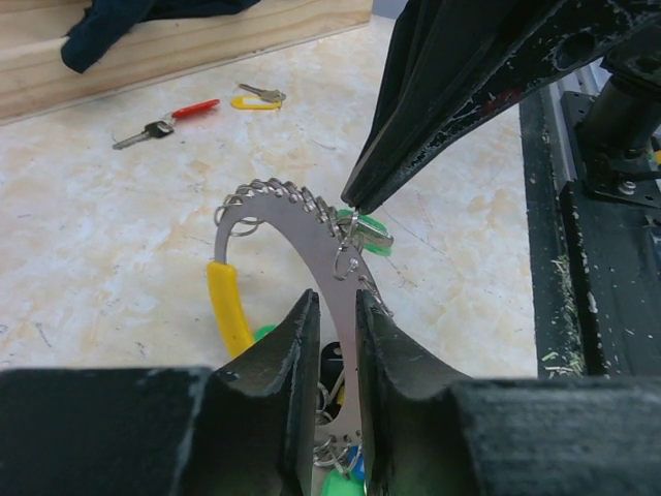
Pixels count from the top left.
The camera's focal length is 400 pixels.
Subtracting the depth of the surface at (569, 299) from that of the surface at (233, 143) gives 5.4 cm.
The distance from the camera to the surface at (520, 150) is 40.7 cm.
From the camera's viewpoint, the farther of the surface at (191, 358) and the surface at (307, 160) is the surface at (307, 160).
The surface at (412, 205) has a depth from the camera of 33.4 cm.
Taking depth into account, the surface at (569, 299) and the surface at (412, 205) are 14.1 cm apart.
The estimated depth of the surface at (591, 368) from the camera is 26.4 cm.
